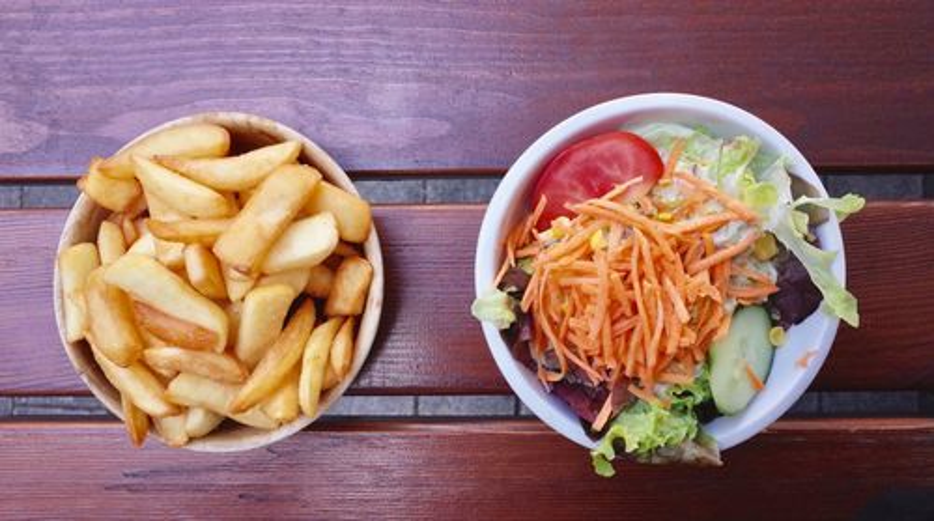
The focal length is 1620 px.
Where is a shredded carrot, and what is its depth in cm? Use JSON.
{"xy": [634, 286], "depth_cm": 72.9}
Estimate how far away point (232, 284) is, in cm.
78.0
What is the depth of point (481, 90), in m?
0.869
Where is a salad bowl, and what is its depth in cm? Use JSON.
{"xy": [628, 116], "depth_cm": 76.8}
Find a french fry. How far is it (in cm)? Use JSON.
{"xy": [234, 167], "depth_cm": 78.1}
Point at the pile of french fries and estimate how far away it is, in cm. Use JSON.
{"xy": [215, 284], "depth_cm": 78.1}
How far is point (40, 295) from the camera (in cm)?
88.8
